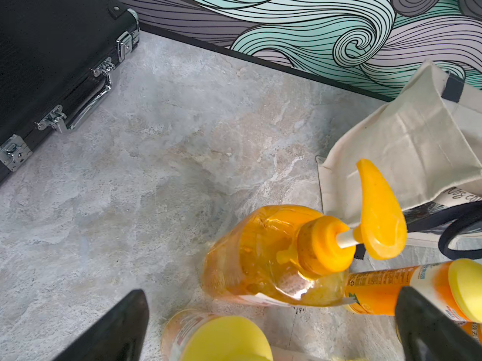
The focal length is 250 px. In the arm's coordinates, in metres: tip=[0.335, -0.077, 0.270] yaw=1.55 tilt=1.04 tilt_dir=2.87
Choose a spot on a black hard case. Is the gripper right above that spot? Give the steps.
Black hard case: at (23, 31)
Going straight down, the gripper lands at: (186, 303)
Offset right in the image ~ -0.243 m
Offset up in the image ~ 0.268 m
Image right, in the arm's axes = (cos(yaw), sin(yaw)) = (cos(1.55), sin(1.55)) = (0.021, 1.000)
Image up, in the arm's axes = (-sin(yaw), cos(yaw)) = (-1.000, 0.021)
Move = offset right * image right + offset up * image up = -0.243 * (0.021, 1.000) + 0.268 * (-1.000, 0.021) = (-0.273, -0.237) m
Target = tip + move = (0.335, -0.077) + (-0.273, -0.237) = (0.062, -0.314) m
Length of the move = sqrt((-0.273)**2 + (-0.237)**2) = 0.362 m
Lined up (within 0.02 m)? 0.362 >= 0.02, so no
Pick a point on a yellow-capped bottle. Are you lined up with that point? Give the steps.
Yellow-capped bottle: at (472, 292)
Going straight down, the gripper lands at: (186, 303)
Offset right in the image ~ 0.240 m
Offset up in the image ~ 0.006 m
Image right, in the arm's axes = (cos(yaw), sin(yaw)) = (cos(1.55), sin(1.55)) = (0.021, 1.000)
Image up, in the arm's axes = (-sin(yaw), cos(yaw)) = (-1.000, 0.021)
Move = offset right * image right + offset up * image up = 0.240 * (0.021, 1.000) + 0.006 * (-1.000, 0.021) = (-0.001, 0.240) m
Target = tip + move = (0.335, -0.077) + (-0.001, 0.240) = (0.334, 0.163) m
Length of the move = sqrt((-0.001)**2 + 0.240**2) = 0.240 m
Lined up (within 0.02 m)? 0.240 >= 0.02, so no
